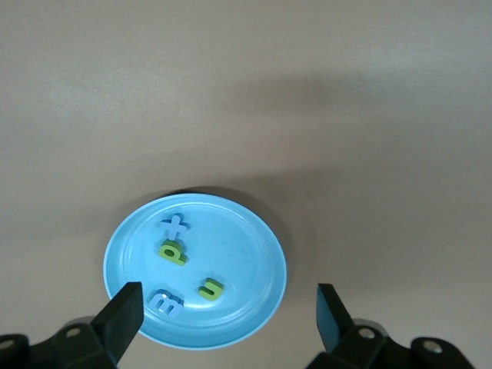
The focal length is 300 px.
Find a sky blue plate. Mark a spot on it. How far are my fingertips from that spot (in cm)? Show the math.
Where the fingertips would meet: at (229, 300), depth: about 16.4 cm
Sky blue plate: at (231, 250), depth: about 34.3 cm
Forward = object depth - fingertip depth = 34.3 - 16.4 = 17.9 cm
Right of the fingertips: about -0.9 cm
Down from the fingertips: about 1.0 cm
Straight-line distance = sqrt(forward^2 + right^2 + down^2) = sqrt(17.9^2 + (-0.9)^2 + 1.0^2) = 18.0 cm
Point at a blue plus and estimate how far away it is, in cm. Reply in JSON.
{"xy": [174, 227], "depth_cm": 32.4}
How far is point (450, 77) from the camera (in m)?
0.303
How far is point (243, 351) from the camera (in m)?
0.395
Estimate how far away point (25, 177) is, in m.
0.312
